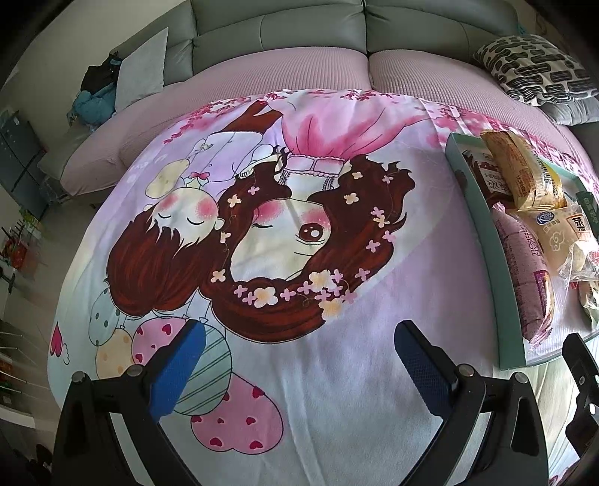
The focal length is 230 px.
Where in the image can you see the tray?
(483, 239)

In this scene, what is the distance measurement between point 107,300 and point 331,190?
0.25 m

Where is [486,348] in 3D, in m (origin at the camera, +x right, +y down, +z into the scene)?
(0.133, 0.064, 0.112)

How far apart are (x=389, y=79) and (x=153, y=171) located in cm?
49.4

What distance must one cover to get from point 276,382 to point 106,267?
0.22m

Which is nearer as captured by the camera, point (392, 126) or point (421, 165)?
point (421, 165)

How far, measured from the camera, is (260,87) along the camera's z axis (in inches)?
15.65

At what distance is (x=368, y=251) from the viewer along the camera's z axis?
16.5 cm

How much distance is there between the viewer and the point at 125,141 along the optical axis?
20.72 inches

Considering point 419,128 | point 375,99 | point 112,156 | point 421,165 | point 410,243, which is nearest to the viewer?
point 410,243

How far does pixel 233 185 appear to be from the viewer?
8.52 inches

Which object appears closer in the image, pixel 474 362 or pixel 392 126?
pixel 474 362

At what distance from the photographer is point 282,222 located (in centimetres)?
19.0

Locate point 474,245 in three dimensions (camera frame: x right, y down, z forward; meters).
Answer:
(0.146, -0.010, 0.150)

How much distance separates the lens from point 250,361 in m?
0.14

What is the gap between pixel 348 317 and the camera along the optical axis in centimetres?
14.5

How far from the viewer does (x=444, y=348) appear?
122 mm

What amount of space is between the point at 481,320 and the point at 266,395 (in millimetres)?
159
